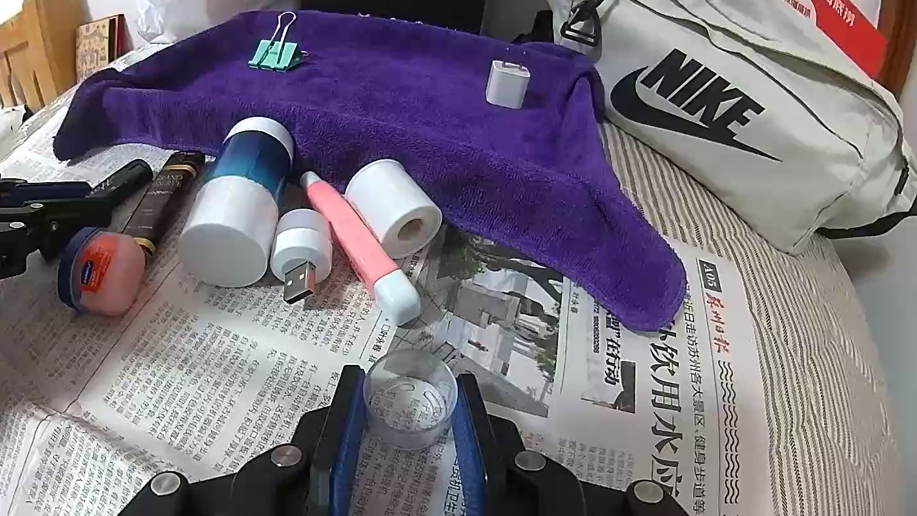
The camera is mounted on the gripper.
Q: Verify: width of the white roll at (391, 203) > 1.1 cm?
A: Yes
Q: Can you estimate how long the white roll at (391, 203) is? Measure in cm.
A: 4 cm
